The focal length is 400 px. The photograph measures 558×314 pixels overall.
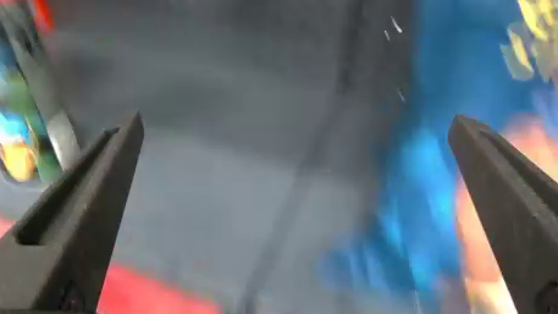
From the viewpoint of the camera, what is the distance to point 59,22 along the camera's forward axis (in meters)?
0.519

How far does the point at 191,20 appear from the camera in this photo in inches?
18.27

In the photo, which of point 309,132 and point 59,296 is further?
point 309,132

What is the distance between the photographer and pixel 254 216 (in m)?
0.291

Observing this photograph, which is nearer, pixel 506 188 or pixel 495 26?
pixel 506 188

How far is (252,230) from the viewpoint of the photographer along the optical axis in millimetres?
282

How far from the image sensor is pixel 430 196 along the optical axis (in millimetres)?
217

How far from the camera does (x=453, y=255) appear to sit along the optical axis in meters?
0.205

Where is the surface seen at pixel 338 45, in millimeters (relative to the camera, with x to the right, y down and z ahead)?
(63, -117, 420)

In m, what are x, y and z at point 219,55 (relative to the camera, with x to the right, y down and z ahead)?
(-0.070, -0.120, 0.470)

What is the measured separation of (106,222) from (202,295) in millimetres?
165

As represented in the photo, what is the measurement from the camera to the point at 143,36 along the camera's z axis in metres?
0.496

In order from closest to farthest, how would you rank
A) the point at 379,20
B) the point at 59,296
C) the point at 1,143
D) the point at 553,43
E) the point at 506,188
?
the point at 59,296
the point at 506,188
the point at 553,43
the point at 1,143
the point at 379,20

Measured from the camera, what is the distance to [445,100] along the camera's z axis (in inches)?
9.43

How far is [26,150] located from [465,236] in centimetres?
31.2

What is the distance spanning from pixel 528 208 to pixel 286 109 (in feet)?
1.040

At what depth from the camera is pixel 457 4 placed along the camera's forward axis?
23.8cm

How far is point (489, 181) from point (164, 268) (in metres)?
0.210

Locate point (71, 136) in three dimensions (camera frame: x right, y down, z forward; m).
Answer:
(-0.167, -0.017, 0.321)

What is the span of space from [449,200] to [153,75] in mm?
335

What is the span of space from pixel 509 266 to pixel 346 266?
0.159 metres

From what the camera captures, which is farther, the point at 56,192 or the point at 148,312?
the point at 148,312

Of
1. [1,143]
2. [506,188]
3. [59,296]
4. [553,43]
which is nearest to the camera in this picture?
[59,296]
